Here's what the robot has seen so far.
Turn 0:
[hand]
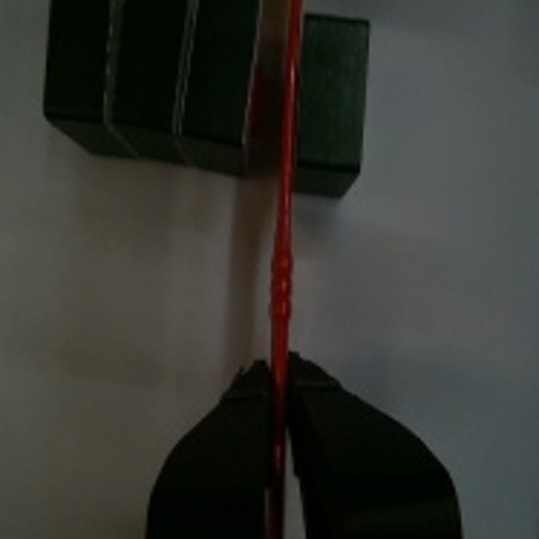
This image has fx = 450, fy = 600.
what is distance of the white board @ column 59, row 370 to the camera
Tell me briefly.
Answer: Somewhere near 15.7 cm.
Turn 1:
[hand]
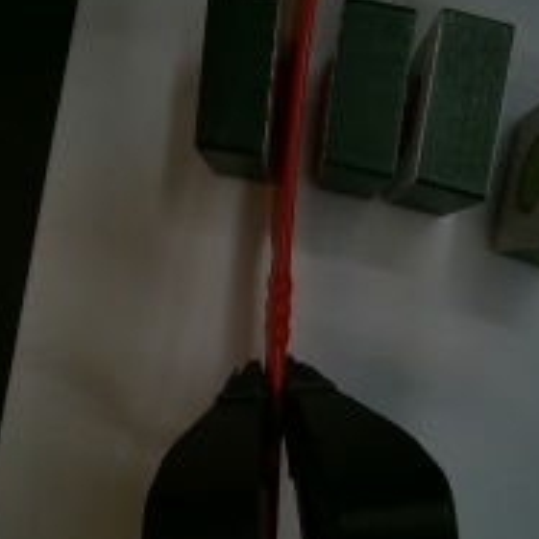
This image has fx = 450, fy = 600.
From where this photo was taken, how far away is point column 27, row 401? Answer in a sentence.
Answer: I'd estimate 14.9 cm.
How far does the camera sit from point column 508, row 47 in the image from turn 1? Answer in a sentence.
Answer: I'd say 11.3 cm.
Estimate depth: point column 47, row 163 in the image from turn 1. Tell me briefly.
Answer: Depth: 15.0 cm.
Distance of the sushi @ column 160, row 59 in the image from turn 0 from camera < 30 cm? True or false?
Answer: True
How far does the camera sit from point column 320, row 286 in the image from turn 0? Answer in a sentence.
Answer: I'd say 15.8 cm.
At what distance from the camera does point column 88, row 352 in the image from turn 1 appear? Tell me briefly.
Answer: About 14.9 cm.
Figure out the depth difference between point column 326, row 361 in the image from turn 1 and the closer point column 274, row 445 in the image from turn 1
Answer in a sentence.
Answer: Point column 326, row 361 in the image from turn 1 sits 2.9 cm further back.
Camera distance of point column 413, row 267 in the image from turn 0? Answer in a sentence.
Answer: I'd say 15.9 cm.
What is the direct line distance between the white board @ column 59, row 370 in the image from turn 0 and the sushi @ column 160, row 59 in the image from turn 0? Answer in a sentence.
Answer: That's roughly 8.9 cm.
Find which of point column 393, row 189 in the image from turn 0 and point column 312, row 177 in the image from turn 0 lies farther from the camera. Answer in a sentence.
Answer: Point column 393, row 189 in the image from turn 0 is further away.
